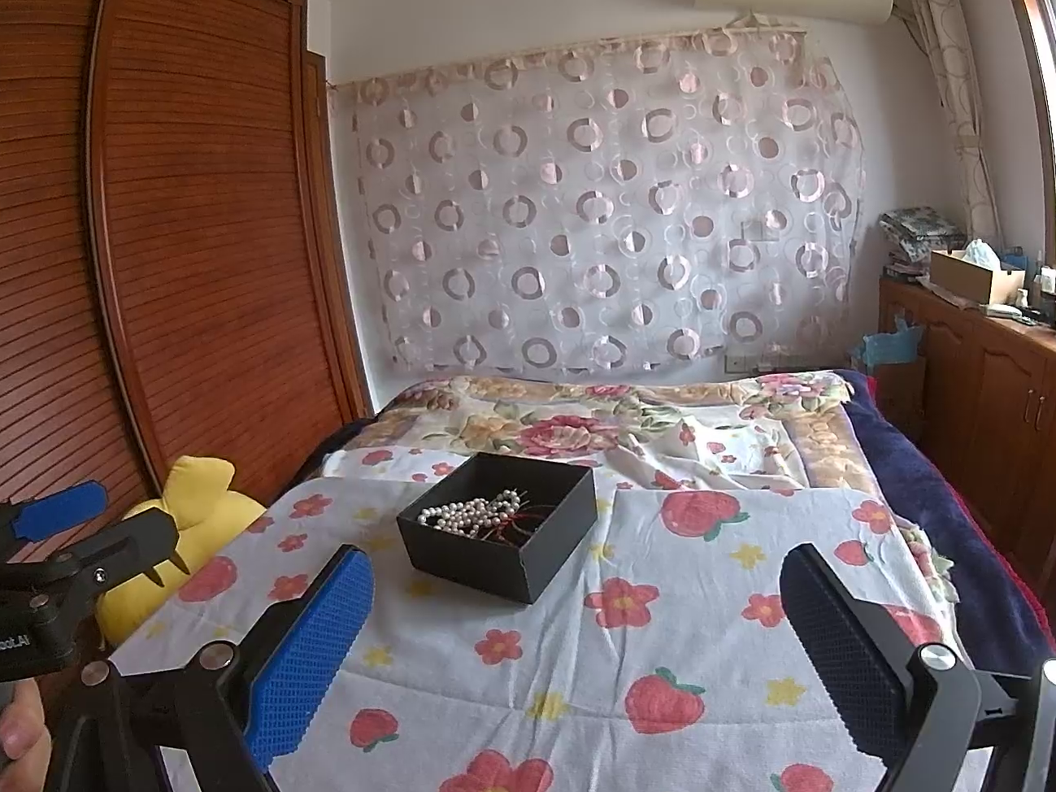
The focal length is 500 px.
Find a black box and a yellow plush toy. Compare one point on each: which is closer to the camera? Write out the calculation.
Black box: pixel (500, 568), depth ≈ 35.7 cm
Yellow plush toy: pixel (211, 514), depth ≈ 65.4 cm
Comparison: 35.7 < 65.4
Closer: black box
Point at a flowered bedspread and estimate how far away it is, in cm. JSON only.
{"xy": [636, 745], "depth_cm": 24.1}
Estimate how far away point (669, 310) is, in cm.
212.6
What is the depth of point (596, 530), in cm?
44.8
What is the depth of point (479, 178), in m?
1.997
